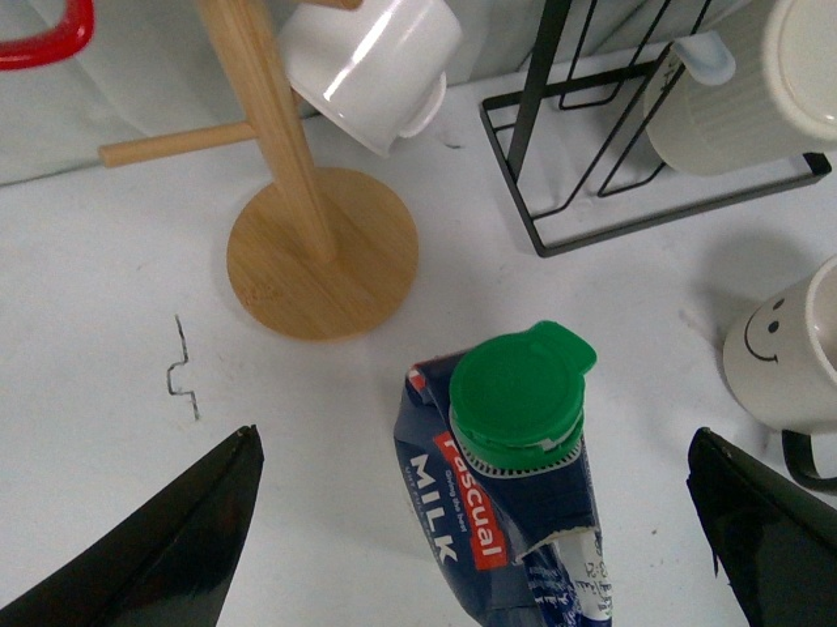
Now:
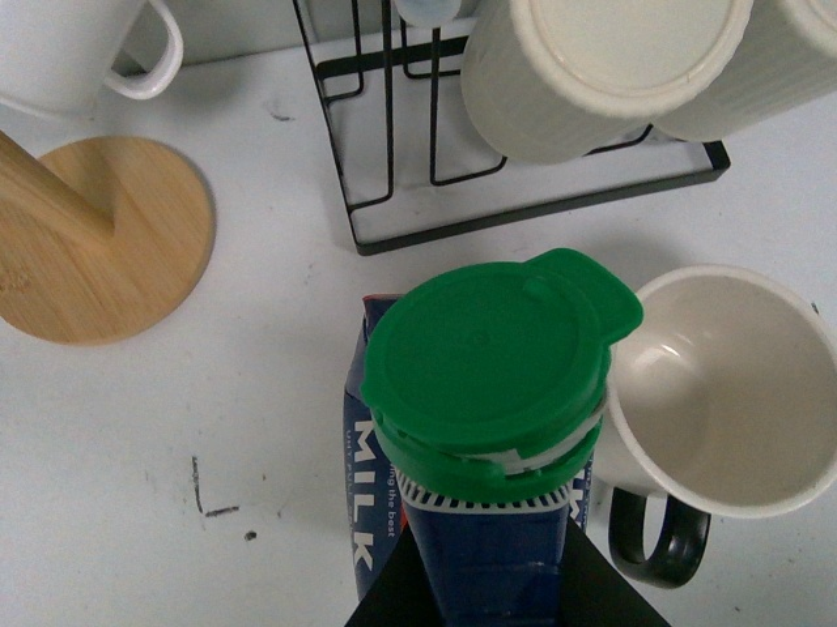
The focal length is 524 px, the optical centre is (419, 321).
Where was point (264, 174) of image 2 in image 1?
[448, 194]
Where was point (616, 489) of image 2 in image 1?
[784, 431]
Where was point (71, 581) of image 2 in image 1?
[350, 535]
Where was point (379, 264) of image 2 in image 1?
[557, 264]
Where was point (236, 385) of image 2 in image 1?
hidden
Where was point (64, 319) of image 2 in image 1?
[312, 321]
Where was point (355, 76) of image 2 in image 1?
[511, 109]
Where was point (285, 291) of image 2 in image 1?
[484, 290]
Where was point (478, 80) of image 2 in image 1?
[683, 111]
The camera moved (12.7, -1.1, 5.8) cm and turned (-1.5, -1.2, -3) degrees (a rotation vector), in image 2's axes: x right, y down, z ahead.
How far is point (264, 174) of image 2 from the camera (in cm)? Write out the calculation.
In image 1: (448, 194)
Lens distortion: small
With the camera's turn undone = (448, 194) rotated by (1.5, 1.2, 3) degrees = (466, 181)
Disparity in x = 466 - 264 = 202 px
Pixels from centre = 466 - 419 = 47 px
Depth = (focal length × move right - pixels from centre × move ahead) / disparity = (524 × 12.7 - 47 × 5.8) / 202 = (6654.8 - 272.6) / 202 = 6382.2 / 202 = 31.6 cm
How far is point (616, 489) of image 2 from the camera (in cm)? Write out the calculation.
In image 1: (784, 431)
Lens distortion: small
With the camera's turn undone = (784, 431) rotated by (1.5, 1.2, 3) degrees = (792, 438)
Disparity in x = 792 - 616 = 176 px
Pixels from centre = 792 - 419 = 373 px
Depth = (focal length × move right - pixels from centre × move ahead) / disparity = (524 × 12.7 - 373 × 5.8) / 176 = (6654.8 - 2163.4) / 176 = 4491.4 / 176 = 25.5 cm
